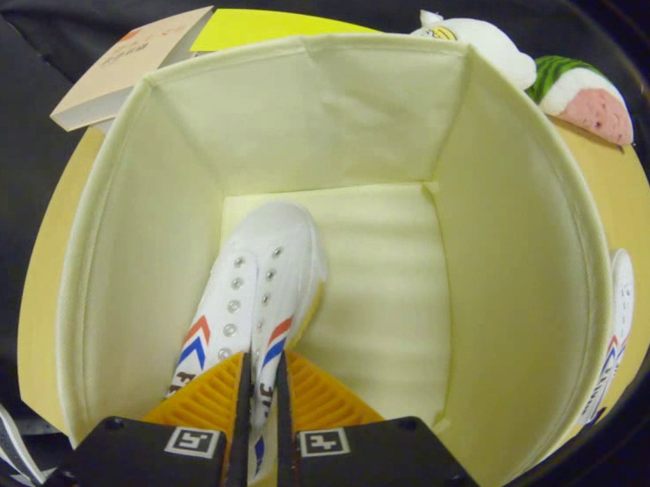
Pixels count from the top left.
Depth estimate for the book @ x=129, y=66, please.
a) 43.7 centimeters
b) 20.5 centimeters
b
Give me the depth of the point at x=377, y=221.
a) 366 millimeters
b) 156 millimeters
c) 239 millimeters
c
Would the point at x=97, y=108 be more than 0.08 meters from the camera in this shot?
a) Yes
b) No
a
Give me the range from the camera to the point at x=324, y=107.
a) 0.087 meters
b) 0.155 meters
b
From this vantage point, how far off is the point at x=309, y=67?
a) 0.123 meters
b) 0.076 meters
a
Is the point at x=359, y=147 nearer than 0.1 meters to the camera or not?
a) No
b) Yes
a
